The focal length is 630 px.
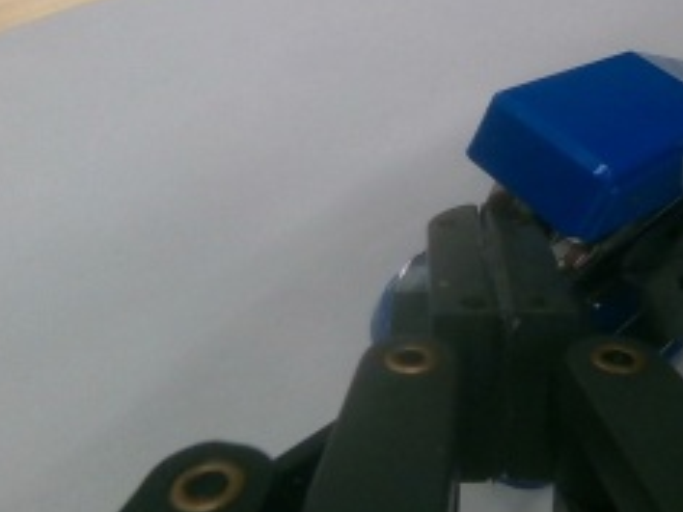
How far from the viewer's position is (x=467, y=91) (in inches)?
8.11

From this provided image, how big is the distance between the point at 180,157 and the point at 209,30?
2.53 inches

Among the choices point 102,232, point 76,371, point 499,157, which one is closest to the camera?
point 499,157

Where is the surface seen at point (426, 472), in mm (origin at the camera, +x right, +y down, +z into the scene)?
(7, 18, 54)

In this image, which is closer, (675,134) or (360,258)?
(675,134)

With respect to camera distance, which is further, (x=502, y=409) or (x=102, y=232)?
(x=102, y=232)

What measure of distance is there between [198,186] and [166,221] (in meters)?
0.014

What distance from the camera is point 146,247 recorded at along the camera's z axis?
171 millimetres

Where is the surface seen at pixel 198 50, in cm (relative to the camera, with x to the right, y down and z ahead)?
(-4.9, -7.1, 22.1)

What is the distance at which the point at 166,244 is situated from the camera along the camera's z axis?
171 mm

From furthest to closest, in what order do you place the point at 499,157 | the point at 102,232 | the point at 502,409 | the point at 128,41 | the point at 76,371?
the point at 128,41, the point at 102,232, the point at 76,371, the point at 499,157, the point at 502,409

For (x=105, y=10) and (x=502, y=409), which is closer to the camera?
(x=502, y=409)

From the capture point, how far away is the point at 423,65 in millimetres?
215

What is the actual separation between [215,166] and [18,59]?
0.087 metres

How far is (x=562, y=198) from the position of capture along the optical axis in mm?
89

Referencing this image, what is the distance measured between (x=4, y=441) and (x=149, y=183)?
0.074 m

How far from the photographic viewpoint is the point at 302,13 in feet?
0.769

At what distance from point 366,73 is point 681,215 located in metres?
0.124

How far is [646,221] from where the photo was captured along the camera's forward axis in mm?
112

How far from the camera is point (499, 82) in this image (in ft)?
0.684

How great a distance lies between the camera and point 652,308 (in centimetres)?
10.5

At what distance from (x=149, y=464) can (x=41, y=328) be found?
4.5 centimetres

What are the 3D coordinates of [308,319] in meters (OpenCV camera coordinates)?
(-0.008, 0.015, 0.156)
